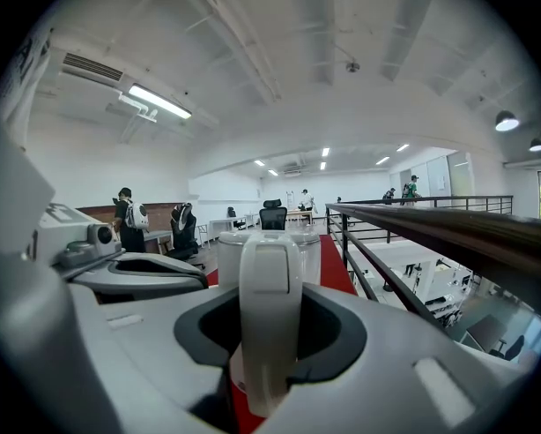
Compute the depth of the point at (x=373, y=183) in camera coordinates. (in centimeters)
470 cm
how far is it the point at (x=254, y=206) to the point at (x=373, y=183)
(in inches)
213 in
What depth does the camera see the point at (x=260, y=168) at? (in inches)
220 in
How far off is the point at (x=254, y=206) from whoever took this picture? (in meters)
6.09 m
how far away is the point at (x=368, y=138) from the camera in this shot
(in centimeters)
187 cm
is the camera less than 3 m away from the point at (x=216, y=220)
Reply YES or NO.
NO
